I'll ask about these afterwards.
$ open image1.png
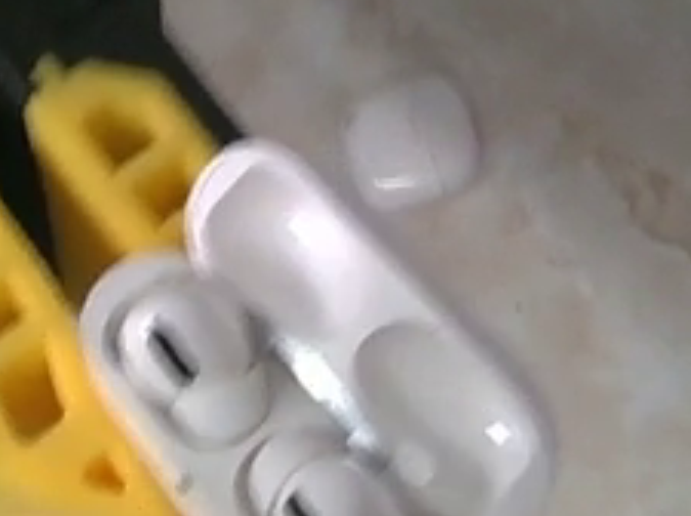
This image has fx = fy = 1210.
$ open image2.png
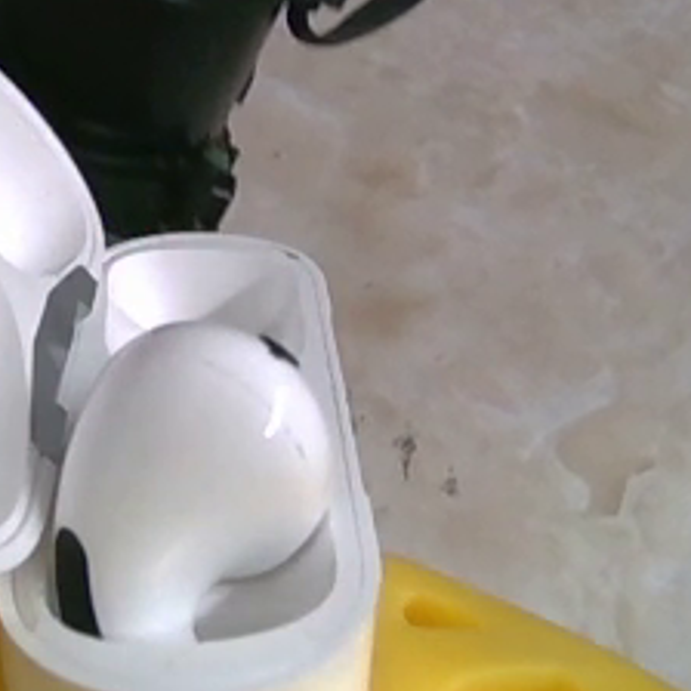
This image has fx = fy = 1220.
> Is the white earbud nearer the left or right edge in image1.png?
left
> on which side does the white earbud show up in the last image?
left
